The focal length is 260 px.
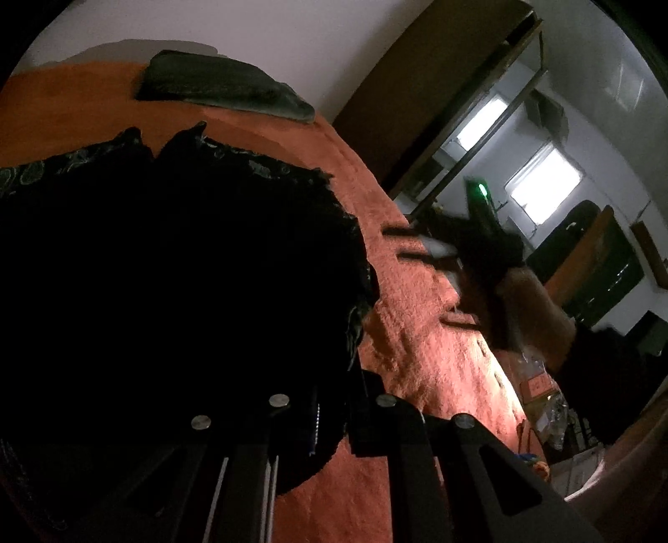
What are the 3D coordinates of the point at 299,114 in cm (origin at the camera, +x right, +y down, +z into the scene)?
(-9.9, -50.3, 66.2)

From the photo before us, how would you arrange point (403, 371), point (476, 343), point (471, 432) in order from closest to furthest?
1. point (471, 432)
2. point (403, 371)
3. point (476, 343)

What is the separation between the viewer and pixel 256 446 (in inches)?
2.47

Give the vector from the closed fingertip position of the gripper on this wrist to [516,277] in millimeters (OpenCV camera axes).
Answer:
(169, -37, 62)

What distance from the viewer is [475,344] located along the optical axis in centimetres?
48.7

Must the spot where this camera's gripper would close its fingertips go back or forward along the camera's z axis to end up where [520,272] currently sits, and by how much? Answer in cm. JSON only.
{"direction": "forward", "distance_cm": 6.3}

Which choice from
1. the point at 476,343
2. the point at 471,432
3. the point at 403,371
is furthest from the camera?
the point at 476,343

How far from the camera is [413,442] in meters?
0.063

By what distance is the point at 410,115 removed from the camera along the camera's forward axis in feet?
3.508

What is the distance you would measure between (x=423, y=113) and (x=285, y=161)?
952mm

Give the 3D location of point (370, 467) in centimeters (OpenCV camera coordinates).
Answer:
(4.2, 20.0, 22.1)

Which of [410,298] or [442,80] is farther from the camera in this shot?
[442,80]

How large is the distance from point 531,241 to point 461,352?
2.541 metres

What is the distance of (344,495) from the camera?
0.615 feet

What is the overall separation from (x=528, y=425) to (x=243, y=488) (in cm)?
72.0

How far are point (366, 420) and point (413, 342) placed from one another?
322 mm

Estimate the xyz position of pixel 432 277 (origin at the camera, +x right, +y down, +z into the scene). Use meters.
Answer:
(0.222, -0.007, 0.542)

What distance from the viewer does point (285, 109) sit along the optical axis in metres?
0.622

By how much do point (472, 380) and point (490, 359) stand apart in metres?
0.131

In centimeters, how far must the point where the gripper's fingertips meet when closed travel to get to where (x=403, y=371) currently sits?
24.2

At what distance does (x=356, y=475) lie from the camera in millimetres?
208

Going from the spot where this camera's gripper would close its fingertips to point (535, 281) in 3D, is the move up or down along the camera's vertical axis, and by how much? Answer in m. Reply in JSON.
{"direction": "up", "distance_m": 0.034}

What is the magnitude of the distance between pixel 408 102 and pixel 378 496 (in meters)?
1.468

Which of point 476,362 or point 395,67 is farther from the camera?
point 395,67

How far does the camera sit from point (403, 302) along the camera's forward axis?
0.425 m

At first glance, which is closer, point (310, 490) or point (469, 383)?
point (310, 490)

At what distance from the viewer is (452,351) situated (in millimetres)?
423
